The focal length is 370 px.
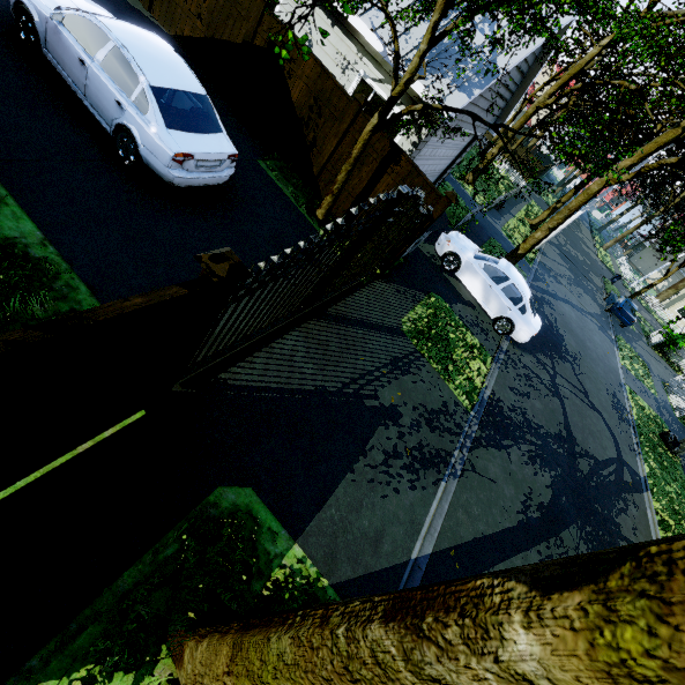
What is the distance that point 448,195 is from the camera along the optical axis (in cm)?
805

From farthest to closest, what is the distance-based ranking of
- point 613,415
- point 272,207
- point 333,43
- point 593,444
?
point 613,415 → point 593,444 → point 333,43 → point 272,207

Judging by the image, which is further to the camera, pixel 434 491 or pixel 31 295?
pixel 434 491

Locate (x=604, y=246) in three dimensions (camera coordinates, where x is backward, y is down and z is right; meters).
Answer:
(-49.85, -13.00, 35.52)

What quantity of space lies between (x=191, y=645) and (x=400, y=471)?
3.93 meters

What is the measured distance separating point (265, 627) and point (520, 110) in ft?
116

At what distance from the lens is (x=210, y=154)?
20.9 ft

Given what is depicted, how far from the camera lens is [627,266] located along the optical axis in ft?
154

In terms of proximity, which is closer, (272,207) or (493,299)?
(272,207)

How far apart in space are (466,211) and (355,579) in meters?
17.2

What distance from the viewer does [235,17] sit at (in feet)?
29.6

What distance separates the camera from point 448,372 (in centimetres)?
922

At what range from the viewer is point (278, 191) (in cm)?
892

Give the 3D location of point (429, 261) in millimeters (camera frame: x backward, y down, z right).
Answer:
(-12222, -2685, 2878)

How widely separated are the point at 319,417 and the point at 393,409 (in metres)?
1.81

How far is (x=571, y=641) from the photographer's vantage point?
3.43 feet

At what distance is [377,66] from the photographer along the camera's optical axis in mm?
9533

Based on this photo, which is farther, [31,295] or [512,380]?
[512,380]

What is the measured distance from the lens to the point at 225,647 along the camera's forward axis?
285 cm

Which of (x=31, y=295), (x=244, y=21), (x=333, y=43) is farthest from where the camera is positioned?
(x=333, y=43)

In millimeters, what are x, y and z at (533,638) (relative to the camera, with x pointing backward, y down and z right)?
(-1133, 901, 582)

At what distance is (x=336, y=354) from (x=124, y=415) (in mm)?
3822

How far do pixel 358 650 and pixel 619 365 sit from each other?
2363cm
